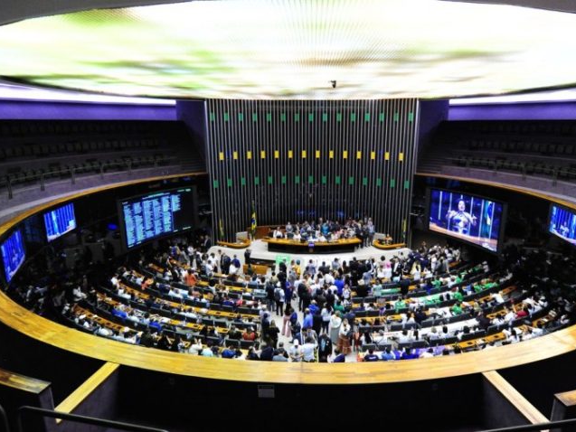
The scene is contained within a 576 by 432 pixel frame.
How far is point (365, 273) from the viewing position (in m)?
13.3

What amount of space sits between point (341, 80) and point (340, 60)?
3.19 metres

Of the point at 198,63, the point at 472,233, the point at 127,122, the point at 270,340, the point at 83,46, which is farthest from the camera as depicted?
the point at 127,122

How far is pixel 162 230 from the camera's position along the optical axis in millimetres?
16068

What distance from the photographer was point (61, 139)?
1572cm

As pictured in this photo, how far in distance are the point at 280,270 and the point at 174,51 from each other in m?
9.97

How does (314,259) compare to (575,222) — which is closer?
(575,222)

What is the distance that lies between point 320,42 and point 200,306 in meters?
8.33

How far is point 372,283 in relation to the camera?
13266mm

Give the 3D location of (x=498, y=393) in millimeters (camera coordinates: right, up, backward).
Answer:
(1711, -1442, -3001)

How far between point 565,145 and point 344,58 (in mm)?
12770

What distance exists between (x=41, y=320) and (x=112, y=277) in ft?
30.7

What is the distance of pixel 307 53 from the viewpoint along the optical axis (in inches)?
221

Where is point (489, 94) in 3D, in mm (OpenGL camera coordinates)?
(7306, 4400, -13397)

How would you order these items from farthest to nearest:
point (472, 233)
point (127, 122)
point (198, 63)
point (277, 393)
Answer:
point (127, 122)
point (472, 233)
point (198, 63)
point (277, 393)

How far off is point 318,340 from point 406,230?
1164cm

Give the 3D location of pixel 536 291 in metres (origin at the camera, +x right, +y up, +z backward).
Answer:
(7.90, -2.40, -11.70)

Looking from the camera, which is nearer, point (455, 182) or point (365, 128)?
point (455, 182)

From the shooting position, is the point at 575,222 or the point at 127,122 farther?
the point at 127,122

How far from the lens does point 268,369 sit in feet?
10.8

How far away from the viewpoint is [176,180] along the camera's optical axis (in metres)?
17.2

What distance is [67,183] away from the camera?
13341 millimetres

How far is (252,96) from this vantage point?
602 inches
